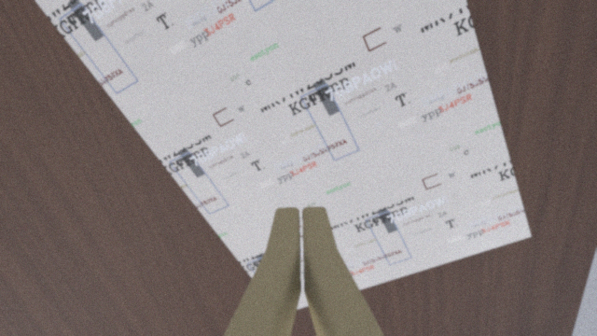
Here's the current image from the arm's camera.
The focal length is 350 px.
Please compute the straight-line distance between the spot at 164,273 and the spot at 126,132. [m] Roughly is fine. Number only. 0.13
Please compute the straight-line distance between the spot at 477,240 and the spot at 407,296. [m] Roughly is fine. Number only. 0.07
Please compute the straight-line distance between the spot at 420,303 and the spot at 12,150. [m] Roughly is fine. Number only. 0.33
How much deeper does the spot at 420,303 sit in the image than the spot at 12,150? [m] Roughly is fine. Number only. 0.05
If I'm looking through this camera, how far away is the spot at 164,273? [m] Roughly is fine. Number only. 0.29
